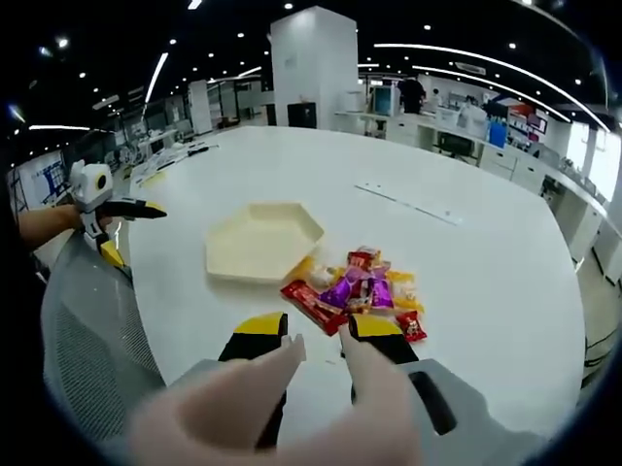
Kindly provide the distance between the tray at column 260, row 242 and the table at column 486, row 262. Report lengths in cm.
42.9 cm
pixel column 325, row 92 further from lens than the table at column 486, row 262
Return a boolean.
true
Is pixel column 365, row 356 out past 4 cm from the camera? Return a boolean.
true
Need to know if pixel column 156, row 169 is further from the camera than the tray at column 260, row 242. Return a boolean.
true
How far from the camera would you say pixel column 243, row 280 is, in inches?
10.7 in
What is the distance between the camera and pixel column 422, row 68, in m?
4.032 m
